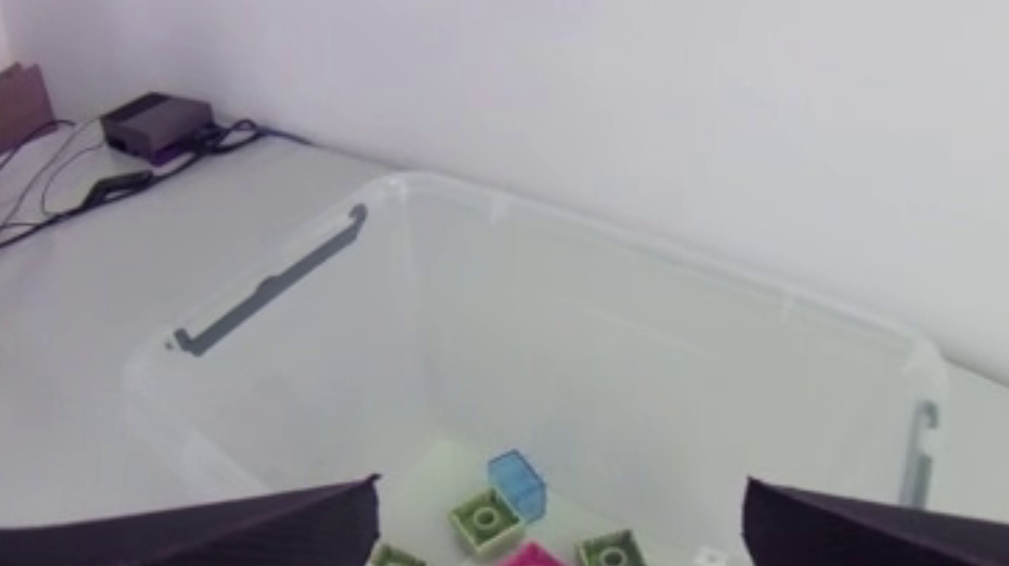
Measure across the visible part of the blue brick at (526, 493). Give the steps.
Actual size: about 4.1 cm
Edge pixels: (497, 457), (543, 514)
Apparent size = sqrt((543 - 497)^2 + (514 - 457)^2) = 73 px
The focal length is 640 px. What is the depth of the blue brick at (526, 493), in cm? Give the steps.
Distance = focal length * actual size / apparent size = 640 * 4.1 / 73 = 35.9 cm
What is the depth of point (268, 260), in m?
0.271
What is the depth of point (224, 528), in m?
0.063
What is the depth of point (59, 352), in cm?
46.8
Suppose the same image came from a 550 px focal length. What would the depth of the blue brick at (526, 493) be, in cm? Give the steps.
Distance = focal length * actual size / apparent size = 550 * 4.1 / 73 = 30.9 cm
